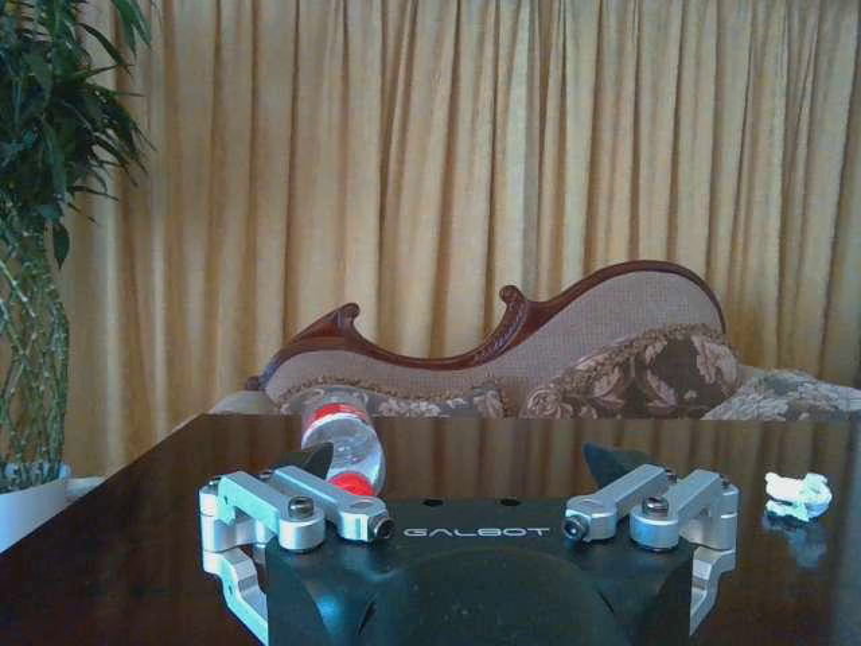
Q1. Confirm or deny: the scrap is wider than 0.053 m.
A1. no

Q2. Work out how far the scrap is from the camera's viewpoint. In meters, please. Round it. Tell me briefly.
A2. Around 0.40 m.

